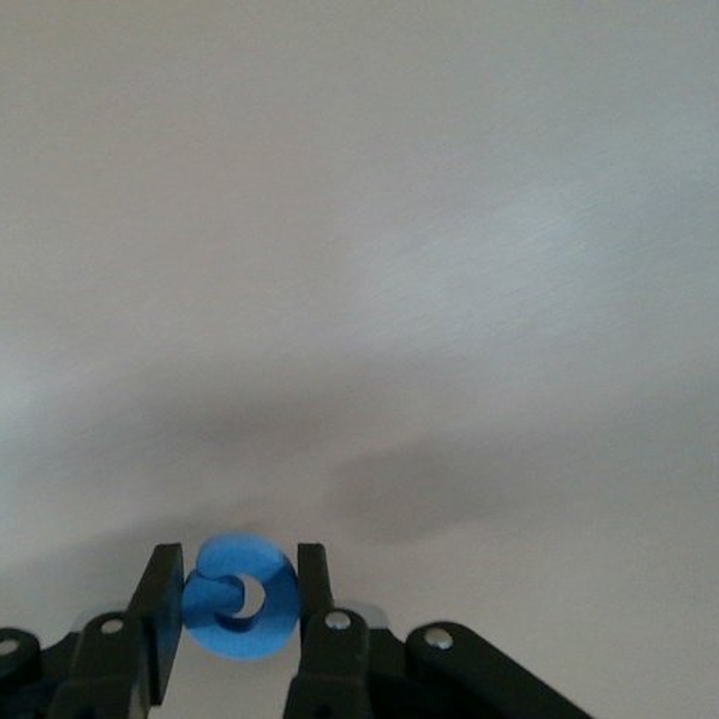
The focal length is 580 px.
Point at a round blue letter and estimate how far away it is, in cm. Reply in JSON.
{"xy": [240, 598], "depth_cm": 14.8}
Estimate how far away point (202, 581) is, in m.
0.147
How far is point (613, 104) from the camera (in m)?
0.197
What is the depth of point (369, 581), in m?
0.215
